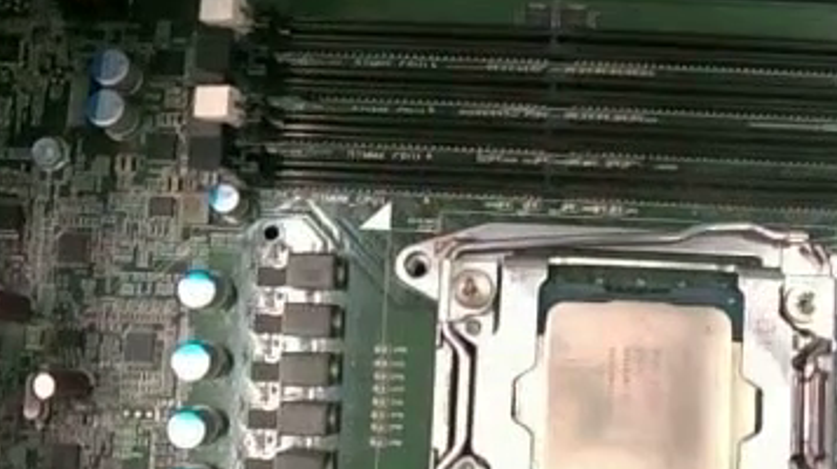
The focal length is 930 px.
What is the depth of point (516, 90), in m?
0.201
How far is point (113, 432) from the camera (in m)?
0.197
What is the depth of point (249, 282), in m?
0.199
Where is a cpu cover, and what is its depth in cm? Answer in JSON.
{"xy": [474, 418], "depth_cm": 19.2}
